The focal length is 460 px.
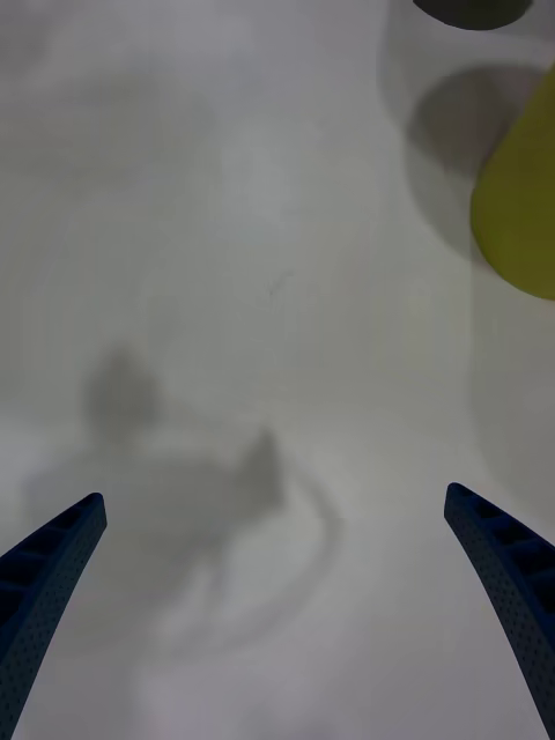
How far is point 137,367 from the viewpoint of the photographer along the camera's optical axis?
347mm

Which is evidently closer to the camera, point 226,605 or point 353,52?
point 226,605

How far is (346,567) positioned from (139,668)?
0.525 ft

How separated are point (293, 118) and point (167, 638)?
43.8cm

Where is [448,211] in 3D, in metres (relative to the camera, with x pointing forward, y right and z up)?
(0.407, 0.158, 0.147)

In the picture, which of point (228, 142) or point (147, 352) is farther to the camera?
point (228, 142)

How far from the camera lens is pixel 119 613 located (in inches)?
12.30

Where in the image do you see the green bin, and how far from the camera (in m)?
(522, 197), 0.331 m

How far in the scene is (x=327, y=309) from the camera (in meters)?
0.376

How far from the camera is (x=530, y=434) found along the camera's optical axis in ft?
1.217

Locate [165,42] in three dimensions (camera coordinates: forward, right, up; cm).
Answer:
(41.0, -9.7, 30.3)

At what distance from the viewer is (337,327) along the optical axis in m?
0.374

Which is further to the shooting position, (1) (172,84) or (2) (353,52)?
(2) (353,52)

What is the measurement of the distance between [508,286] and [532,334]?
47 mm

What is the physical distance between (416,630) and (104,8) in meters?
0.589

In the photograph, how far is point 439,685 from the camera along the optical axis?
0.328 metres

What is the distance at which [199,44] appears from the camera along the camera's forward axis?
16.32 inches

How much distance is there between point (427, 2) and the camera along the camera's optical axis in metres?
0.444
